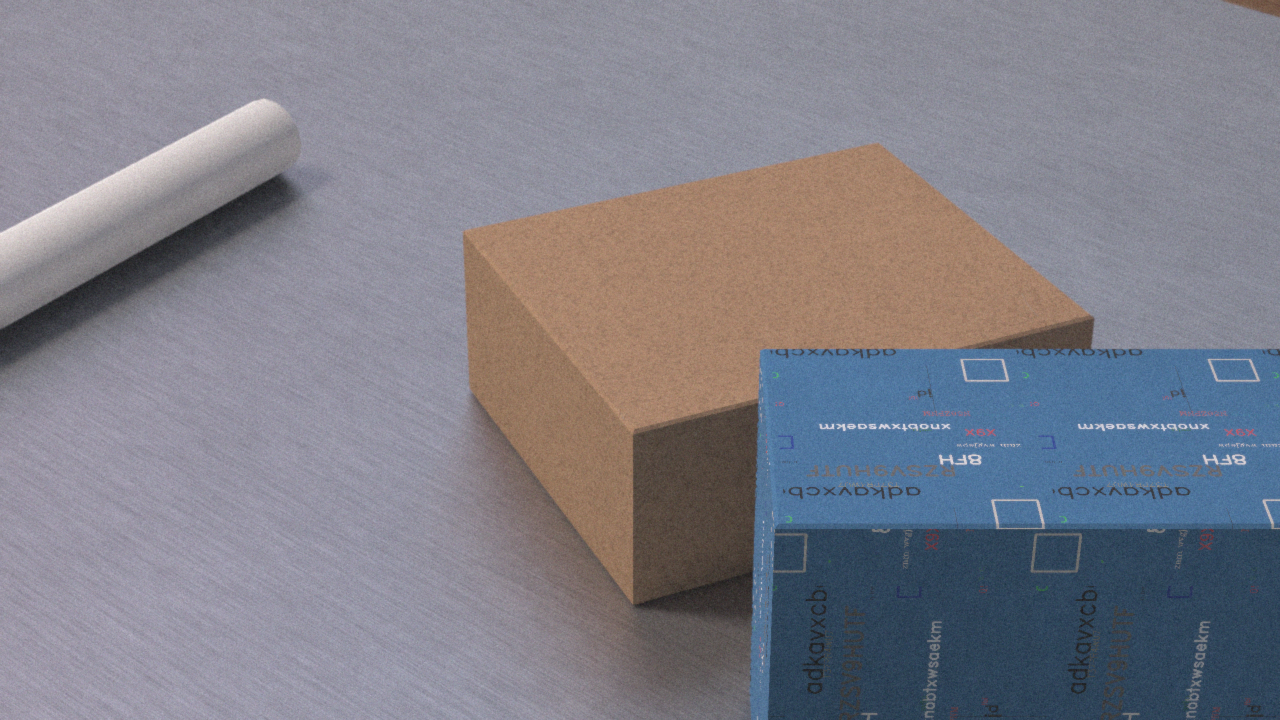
Estimate the camera's range to the box at pixel column 684, row 320. I need it in centimeters. Number only.

62.0

How far would I have to move to get from the box at pixel column 684, row 320 to the point at column 889, row 478 in a straight line (centimeters)? Number only.

14.9

What is the depth value of the point at column 1175, row 524 (centimeters)? Number only.

46.7

Relative to the camera, is the point at column 889, row 478 nearer than the point at column 638, row 185? Answer yes or no.

yes

what depth is the point at column 838, row 549 at
I need it in centimeters. Number only.

46.9

How far does the point at column 541, row 252 lie from the point of view of this shot (centimeters)? Number only.

65.2

I'd like the distance from the camera to the point at column 242, row 144. I need it in centimeters. Number only.

77.8

Give me the depth of the point at column 230, row 643. I need it in centimeters. Number only.

59.0

